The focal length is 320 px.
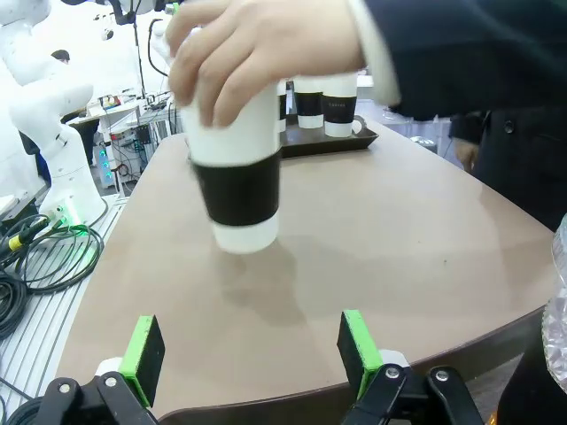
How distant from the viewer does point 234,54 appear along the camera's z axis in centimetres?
17.9

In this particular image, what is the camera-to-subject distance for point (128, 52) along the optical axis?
207.9cm

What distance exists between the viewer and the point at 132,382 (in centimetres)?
9.8

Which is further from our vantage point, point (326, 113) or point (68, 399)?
point (326, 113)

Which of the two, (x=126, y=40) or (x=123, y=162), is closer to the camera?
(x=126, y=40)

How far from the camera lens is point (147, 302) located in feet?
0.952

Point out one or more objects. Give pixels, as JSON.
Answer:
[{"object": "white cup", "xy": [237, 177]}]

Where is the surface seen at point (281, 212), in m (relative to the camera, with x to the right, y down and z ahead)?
(-0.004, -0.011, 0.430)

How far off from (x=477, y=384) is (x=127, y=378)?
22.1 centimetres

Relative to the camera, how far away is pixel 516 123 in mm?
417

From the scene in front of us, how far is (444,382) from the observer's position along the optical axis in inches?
3.55

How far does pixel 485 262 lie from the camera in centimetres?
30.2

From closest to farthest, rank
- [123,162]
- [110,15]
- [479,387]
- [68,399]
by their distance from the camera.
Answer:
[68,399] → [479,387] → [110,15] → [123,162]

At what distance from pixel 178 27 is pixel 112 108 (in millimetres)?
2239

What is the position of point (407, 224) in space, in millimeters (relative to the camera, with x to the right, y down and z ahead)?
(153, 4, 381)

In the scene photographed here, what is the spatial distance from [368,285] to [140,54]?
8.540ft

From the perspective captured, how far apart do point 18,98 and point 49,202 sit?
281 mm

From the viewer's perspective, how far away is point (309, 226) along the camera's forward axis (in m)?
0.394
